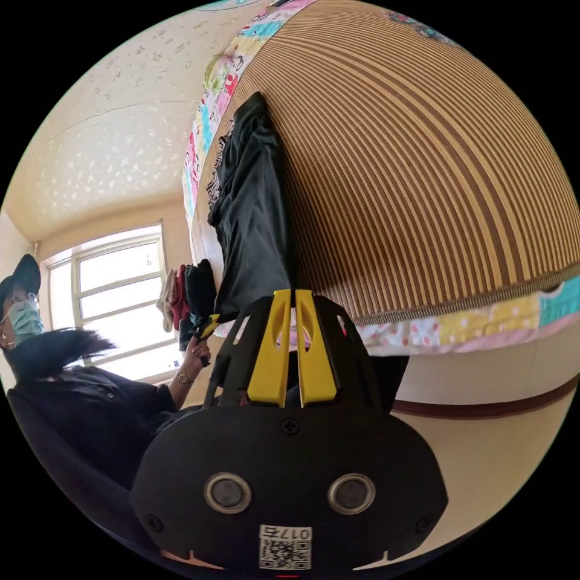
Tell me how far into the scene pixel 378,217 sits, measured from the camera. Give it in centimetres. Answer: That's 18.4cm.
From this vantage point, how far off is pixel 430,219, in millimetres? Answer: I'd estimate 133mm.
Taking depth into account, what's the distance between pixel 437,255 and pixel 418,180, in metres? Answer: It comes to 0.085m.
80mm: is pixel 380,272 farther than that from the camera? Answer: Yes
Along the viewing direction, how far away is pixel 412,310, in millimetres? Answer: The camera is 178mm from pixel 412,310.
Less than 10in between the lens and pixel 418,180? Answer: Yes
